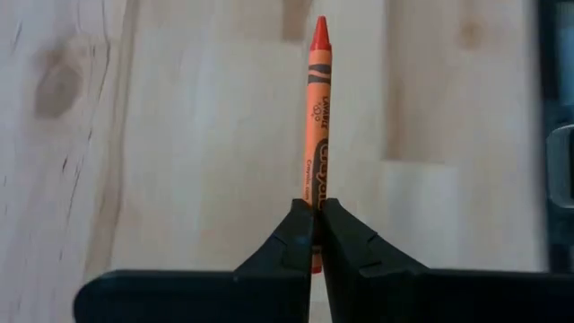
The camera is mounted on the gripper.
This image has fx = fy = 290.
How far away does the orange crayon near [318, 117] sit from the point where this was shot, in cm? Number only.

9.9

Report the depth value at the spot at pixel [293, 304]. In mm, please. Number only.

35

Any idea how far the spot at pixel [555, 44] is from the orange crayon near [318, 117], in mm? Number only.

179

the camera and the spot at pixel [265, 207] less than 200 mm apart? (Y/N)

Y.

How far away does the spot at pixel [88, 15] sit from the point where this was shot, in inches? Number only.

5.2

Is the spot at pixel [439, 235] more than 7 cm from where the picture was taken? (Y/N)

Y.

